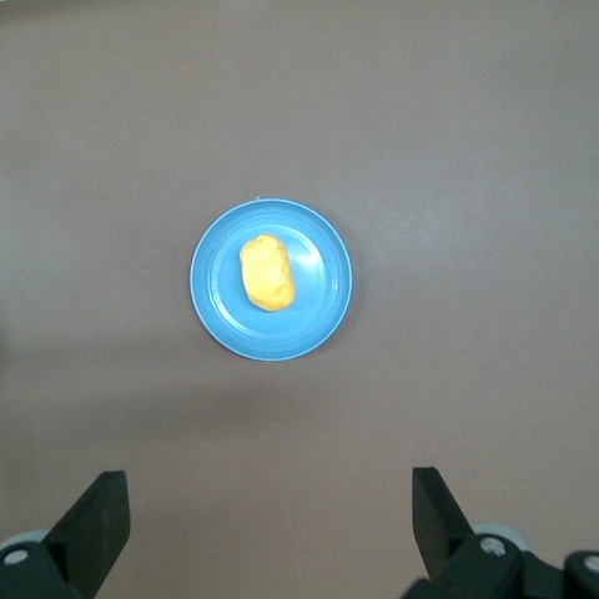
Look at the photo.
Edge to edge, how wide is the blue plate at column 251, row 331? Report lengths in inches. Roughly 7.7 in
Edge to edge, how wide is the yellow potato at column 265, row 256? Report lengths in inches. Roughly 2.2 in
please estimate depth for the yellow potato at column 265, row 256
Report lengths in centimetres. Roughly 55.5 cm
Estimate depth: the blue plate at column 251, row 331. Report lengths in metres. Roughly 0.599 m
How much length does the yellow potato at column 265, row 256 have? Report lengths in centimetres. Roughly 8.9 cm
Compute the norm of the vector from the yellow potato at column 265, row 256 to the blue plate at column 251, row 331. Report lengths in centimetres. Roughly 10.1 cm
